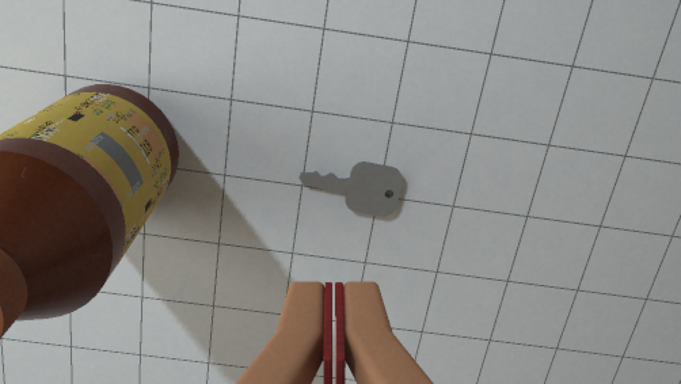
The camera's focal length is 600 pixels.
Nearer to camera: the bottle at (33, 220), or the spot at (529, 50)? -> the bottle at (33, 220)
What depth would a depth sensor at the camera report for the key at (362, 187) (cm)? Round it. -> 27 centimetres
Is it the case that the spot at (582, 102) lies farther from the camera than the spot at (223, 361)? True or false? -> false
Say whether the spot at (647, 147) is located less than 40 centimetres from the camera that shot this. True or false? -> true
What depth would a depth sensor at the camera report for the spot at (94, 333) (cm)? Round it. -> 30 centimetres
From this vantage point, how far off is the spot at (448, 149) (cm)? Round it. -> 27 centimetres
distance camera the spot at (170, 231)
In cm, please. Round it. -> 28 centimetres
